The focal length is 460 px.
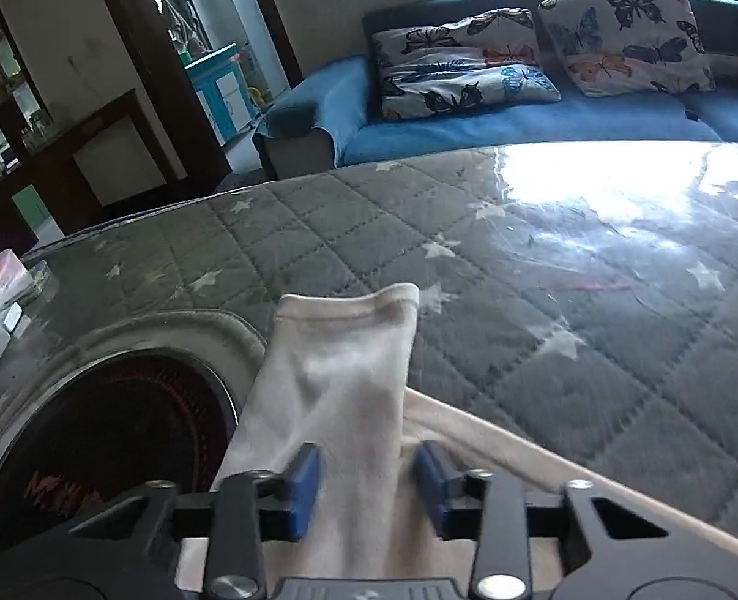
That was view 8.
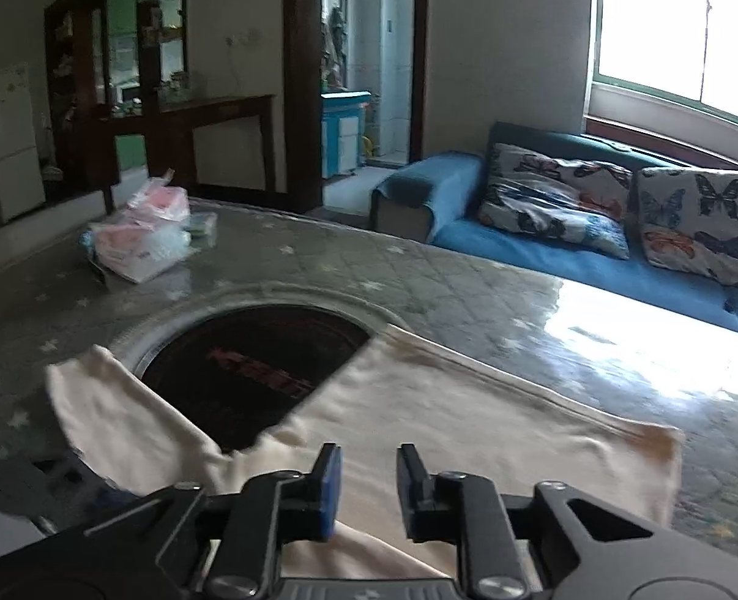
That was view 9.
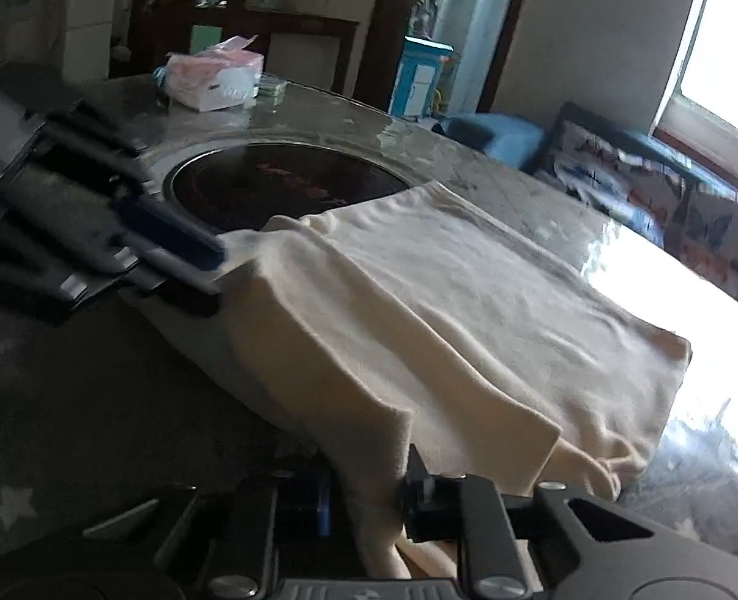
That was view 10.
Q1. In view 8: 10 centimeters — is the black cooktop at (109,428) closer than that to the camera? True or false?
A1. False

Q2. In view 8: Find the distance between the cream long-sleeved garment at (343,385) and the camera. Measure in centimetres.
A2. Roughly 19.4 centimeters

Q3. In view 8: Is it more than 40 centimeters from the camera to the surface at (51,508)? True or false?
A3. False

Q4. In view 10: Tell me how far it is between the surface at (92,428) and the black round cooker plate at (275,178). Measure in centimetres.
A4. Roughly 29.6 centimeters

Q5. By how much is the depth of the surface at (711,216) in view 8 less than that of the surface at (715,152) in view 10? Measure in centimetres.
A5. 161.0 centimeters

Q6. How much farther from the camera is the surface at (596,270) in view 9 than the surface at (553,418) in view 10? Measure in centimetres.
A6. 114.1 centimeters

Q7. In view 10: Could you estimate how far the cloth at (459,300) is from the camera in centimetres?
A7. Roughly 28.0 centimeters

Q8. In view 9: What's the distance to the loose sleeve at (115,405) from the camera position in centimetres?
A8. Roughly 33.2 centimeters

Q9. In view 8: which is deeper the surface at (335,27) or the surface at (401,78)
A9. The surface at (335,27)

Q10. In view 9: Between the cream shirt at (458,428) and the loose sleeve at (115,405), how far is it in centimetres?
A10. Roughly 27.8 centimeters

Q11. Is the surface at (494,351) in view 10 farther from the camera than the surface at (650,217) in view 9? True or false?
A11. False

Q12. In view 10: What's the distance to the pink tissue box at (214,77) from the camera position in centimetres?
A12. Roughly 51.7 centimeters

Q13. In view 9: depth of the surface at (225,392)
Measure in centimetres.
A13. Roughly 36.0 centimeters

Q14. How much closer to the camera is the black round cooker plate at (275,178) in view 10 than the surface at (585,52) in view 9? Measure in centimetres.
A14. 120.3 centimeters

